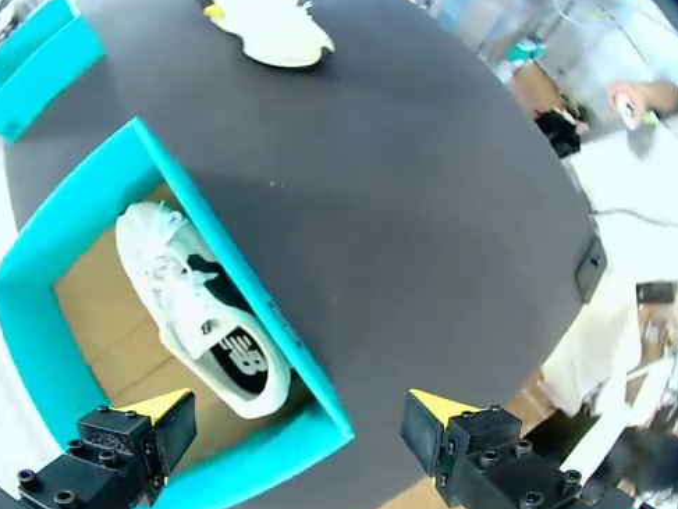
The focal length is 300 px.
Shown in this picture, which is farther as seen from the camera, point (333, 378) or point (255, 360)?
point (333, 378)

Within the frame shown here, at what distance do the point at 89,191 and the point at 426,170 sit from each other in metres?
0.450

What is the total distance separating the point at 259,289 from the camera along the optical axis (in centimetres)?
29.7

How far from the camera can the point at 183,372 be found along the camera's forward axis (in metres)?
0.317

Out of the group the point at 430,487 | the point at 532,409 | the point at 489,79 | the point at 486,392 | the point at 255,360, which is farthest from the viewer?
the point at 532,409

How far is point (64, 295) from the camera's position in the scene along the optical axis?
294mm

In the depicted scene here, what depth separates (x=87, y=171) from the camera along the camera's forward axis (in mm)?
217

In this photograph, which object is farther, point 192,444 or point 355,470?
point 355,470

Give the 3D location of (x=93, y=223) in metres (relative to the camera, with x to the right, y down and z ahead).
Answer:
(-0.320, -0.052, 0.290)

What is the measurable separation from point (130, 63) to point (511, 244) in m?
0.762

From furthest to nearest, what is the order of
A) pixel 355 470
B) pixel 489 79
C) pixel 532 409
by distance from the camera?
pixel 532 409, pixel 489 79, pixel 355 470

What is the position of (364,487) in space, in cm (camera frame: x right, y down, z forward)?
(5.0, 34.4, 33.9)

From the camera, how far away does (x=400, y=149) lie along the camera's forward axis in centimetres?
41.6

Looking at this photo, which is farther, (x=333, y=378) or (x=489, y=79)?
(x=489, y=79)

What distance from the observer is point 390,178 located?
1.332ft

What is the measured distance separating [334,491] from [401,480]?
106mm

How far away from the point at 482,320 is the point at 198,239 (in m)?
0.403

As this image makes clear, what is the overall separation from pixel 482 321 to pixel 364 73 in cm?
43.9

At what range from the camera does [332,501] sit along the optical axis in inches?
12.89

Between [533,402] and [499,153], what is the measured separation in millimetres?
1424

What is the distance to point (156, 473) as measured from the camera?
58 millimetres

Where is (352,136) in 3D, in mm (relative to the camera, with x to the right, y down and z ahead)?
(24, -172, 407)

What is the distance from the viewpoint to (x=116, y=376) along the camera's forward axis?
0.295 meters
